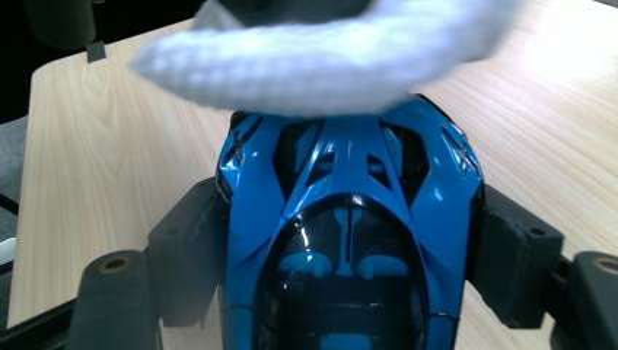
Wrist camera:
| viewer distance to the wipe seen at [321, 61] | 6.4 cm |
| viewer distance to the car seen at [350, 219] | 6.9 cm |
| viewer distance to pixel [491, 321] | 16.0 cm |
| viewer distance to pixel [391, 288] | 7.0 cm |
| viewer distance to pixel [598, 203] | 19.6 cm |
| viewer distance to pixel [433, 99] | 27.3 cm |
